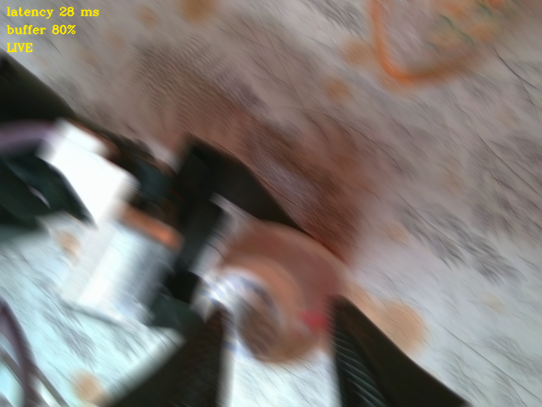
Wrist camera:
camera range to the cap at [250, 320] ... 4 in
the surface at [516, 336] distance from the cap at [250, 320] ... 10 in
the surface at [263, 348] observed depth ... 4 in
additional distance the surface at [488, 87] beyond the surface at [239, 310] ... 7 in
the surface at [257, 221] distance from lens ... 12 in
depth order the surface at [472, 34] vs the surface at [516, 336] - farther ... The surface at [516, 336]
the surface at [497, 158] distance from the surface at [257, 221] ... 8 in
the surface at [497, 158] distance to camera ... 11 in
